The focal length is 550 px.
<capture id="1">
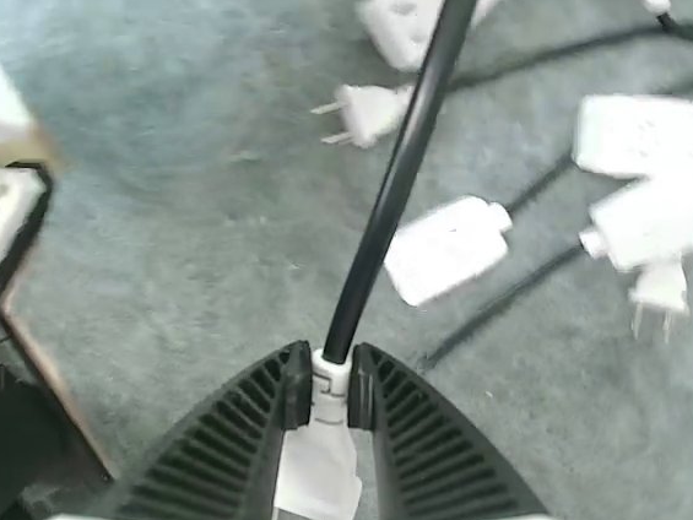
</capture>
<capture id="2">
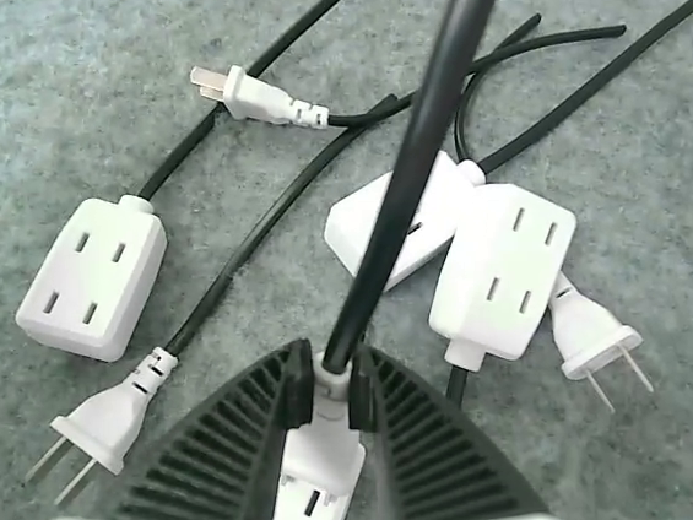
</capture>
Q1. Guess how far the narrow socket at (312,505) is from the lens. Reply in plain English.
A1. 149 millimeters from the camera.

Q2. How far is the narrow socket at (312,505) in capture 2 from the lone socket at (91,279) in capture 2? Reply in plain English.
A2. Approximately 99 millimeters.

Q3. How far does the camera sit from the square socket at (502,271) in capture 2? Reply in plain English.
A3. It's roughly 168 millimeters from the lens.

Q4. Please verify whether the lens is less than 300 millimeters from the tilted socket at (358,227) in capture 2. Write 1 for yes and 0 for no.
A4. 1

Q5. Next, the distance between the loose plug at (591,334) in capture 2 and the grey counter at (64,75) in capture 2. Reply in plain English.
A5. About 230 millimeters apart.

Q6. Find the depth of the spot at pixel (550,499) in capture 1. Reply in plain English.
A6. That's 273 millimeters.

